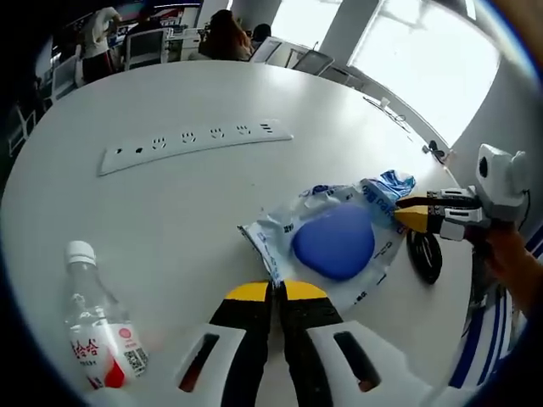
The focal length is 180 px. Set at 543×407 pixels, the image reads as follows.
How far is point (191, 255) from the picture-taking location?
13.4 centimetres

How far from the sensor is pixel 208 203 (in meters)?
0.168

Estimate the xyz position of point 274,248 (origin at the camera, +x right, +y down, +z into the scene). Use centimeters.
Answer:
(-0.1, 3.9, 14.6)

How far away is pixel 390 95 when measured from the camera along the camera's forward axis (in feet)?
5.162

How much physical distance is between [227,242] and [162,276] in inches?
2.62

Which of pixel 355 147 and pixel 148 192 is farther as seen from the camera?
pixel 355 147

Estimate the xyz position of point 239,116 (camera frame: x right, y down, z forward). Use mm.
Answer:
(-63, -149, 281)

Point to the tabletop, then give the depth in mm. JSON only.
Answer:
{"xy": [170, 212], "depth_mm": 149}

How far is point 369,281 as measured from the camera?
0.510 feet

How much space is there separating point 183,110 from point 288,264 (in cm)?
29.2

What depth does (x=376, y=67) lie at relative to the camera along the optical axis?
1570 millimetres

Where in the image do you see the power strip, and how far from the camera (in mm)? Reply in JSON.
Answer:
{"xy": [193, 139], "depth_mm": 215}

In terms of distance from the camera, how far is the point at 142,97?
24.9 centimetres

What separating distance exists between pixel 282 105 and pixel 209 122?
0.190m

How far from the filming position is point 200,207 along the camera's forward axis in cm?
16.3

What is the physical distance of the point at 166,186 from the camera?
163 millimetres

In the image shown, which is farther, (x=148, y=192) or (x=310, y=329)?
(x=148, y=192)

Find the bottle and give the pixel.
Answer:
[100, 326]

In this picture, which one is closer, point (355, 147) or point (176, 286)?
point (176, 286)

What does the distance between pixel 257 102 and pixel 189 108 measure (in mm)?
147
